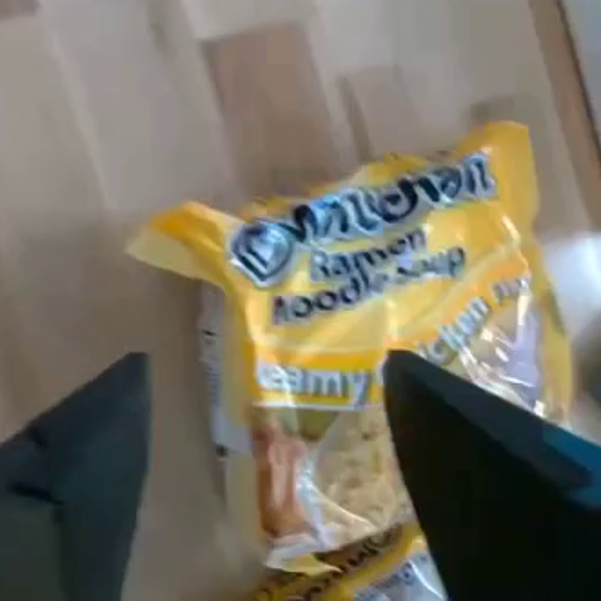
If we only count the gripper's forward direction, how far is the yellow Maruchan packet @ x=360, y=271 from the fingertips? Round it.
Around 5 cm
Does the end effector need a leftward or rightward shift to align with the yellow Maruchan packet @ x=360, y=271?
Right
